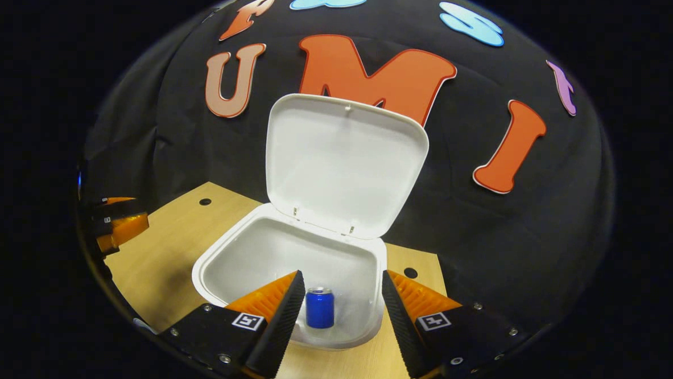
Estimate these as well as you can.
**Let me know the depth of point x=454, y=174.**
38.6 centimetres

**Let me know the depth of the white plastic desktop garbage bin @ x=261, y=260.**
26.8 centimetres

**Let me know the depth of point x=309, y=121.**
18.9 centimetres

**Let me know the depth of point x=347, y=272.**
26.9 centimetres

